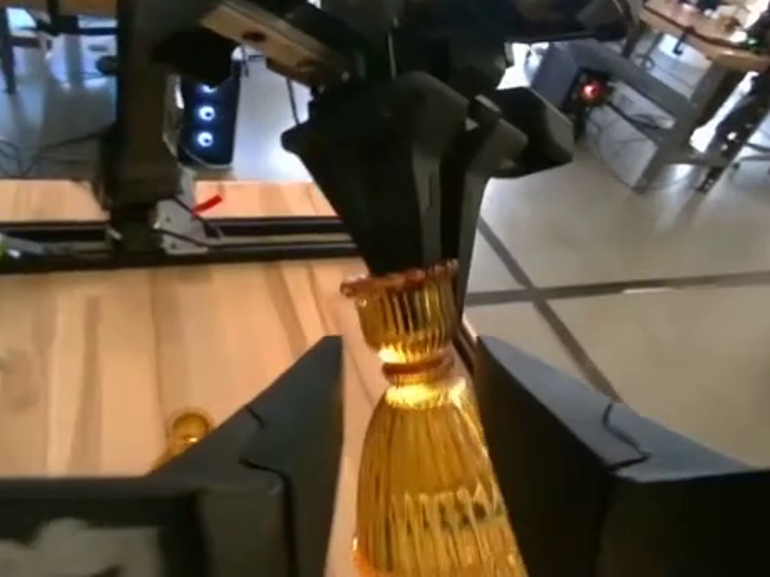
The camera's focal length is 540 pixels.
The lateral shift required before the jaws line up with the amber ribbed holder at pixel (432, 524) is 8 millimetres right.
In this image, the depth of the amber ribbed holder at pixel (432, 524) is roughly 160 millimetres.
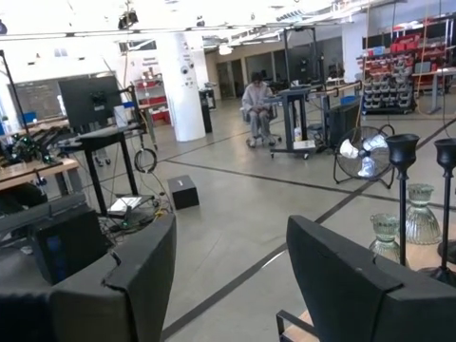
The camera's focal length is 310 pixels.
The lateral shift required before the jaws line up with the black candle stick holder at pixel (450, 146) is 279 millimetres right.
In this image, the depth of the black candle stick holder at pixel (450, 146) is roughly 360 millimetres.
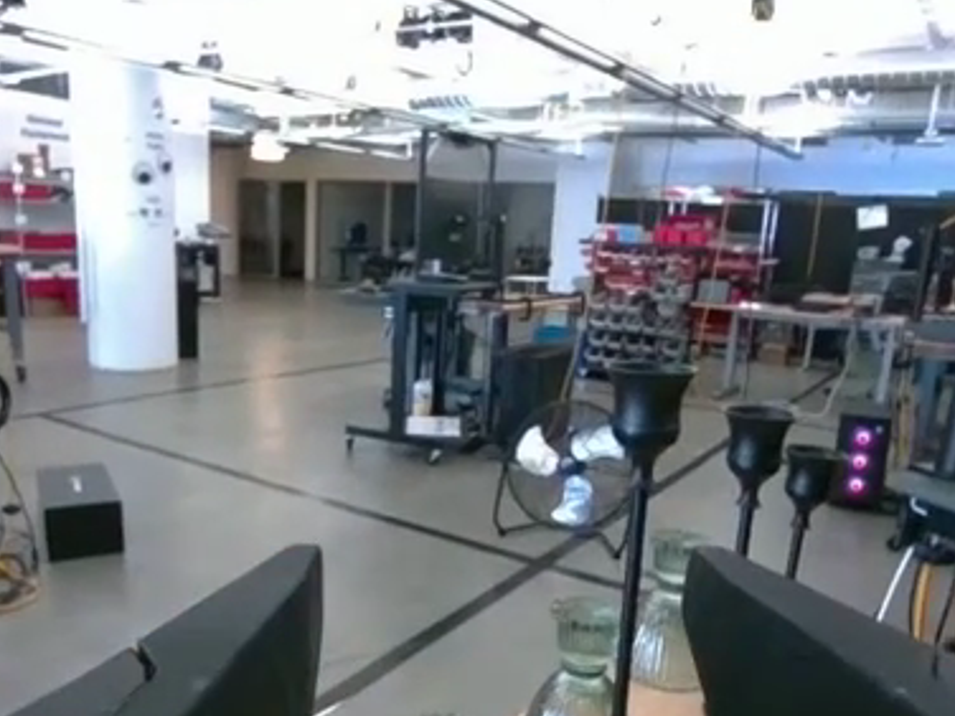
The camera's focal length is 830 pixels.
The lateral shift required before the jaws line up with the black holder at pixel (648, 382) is 65 millimetres right.
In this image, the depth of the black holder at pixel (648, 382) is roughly 289 millimetres.
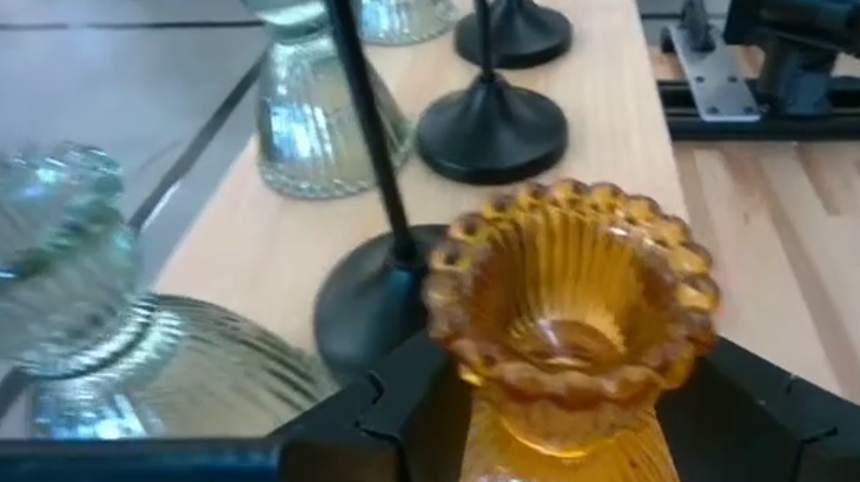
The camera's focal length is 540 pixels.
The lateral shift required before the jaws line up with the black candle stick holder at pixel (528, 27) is 2 millimetres left.
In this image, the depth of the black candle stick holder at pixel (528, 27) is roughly 296 millimetres.
